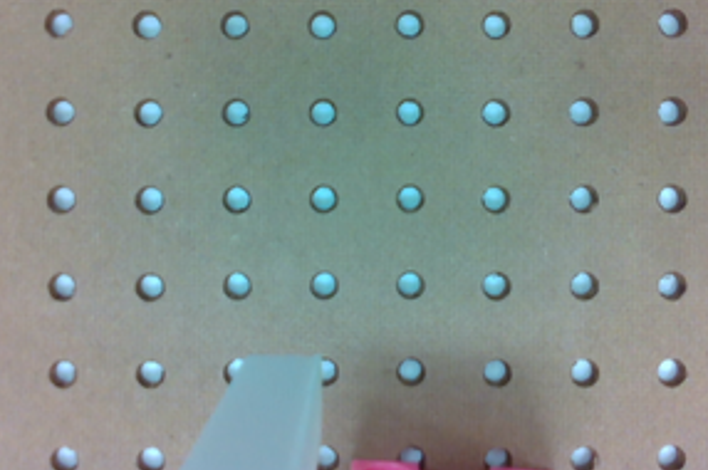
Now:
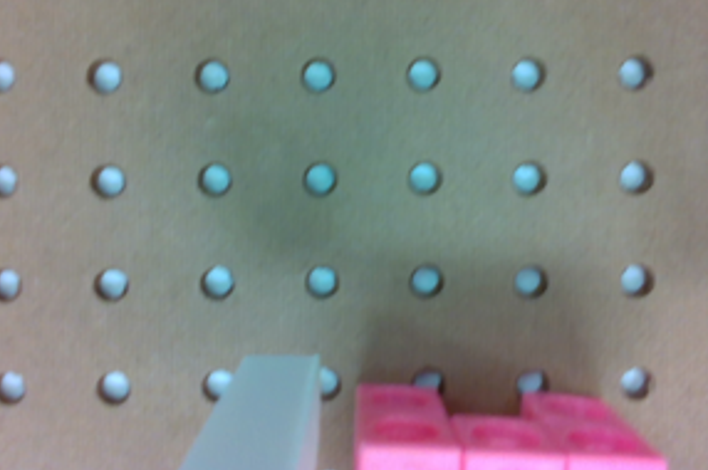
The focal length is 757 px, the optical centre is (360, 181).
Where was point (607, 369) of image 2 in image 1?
[560, 447]
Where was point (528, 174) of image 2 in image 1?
[496, 281]
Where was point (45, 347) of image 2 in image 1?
[93, 425]
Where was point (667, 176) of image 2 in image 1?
[609, 285]
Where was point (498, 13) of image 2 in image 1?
[470, 150]
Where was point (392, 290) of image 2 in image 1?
[382, 379]
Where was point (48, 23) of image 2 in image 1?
[101, 157]
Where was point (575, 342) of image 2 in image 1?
[534, 423]
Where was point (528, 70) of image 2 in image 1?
[495, 196]
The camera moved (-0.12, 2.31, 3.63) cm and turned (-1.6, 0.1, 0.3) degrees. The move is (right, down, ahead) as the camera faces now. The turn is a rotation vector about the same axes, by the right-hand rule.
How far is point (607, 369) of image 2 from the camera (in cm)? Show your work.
Same point in image 1: (560, 447)
Lens distortion: small
Corrected for the turn = (560, 447) rotated by (1.6, -0.1, -0.3) degrees = (558, 422)
Shift in y = 422 − 369 = 53 px
Pixels from centre = 422 − 181 = 241 px
Depth = (focal length × move down − pixels from centre × move ahead) / shift = (757 × 2.31 − 241 × 3.63) / 53 = (1748.67 − 874.83) / 53 = 873.84 / 53 = 16.5 cm
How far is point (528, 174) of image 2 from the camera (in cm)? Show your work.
Same point in image 1: (496, 281)
Lens distortion: small
Corrected for the turn = (496, 281) rotated by (1.6, -0.1, -0.3) degrees = (495, 259)
Shift in y = 259 − 174 = 85 px
Pixels from centre = 259 − 181 = 78 px
Depth = (focal length × move down − pixels from centre × move ahead) / shift = (757 × 2.31 − 78 × 3.63) / 85 = (1748.67 − 283.14) / 85 = 1465.53 / 85 = 17.2 cm
